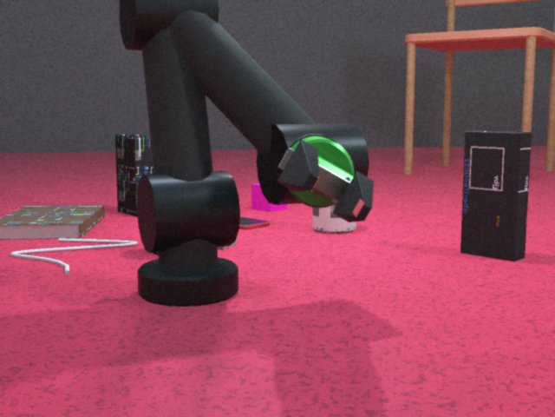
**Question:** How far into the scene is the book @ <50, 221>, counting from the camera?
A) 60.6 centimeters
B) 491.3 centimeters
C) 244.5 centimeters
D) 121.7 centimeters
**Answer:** D) 121.7 centimeters

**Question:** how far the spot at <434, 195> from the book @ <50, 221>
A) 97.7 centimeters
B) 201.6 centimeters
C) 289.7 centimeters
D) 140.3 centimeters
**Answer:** A) 97.7 centimeters

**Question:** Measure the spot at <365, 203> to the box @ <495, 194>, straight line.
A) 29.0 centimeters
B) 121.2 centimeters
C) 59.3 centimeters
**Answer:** C) 59.3 centimeters

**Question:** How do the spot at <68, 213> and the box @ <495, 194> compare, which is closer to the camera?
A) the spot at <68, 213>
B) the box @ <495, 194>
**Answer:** B) the box @ <495, 194>

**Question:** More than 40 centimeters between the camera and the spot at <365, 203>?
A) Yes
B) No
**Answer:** A) Yes

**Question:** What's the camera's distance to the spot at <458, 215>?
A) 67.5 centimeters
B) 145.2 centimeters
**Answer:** B) 145.2 centimeters

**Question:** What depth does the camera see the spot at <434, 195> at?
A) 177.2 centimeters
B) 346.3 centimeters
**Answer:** A) 177.2 centimeters

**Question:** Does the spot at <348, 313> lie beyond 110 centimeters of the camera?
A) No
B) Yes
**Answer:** A) No

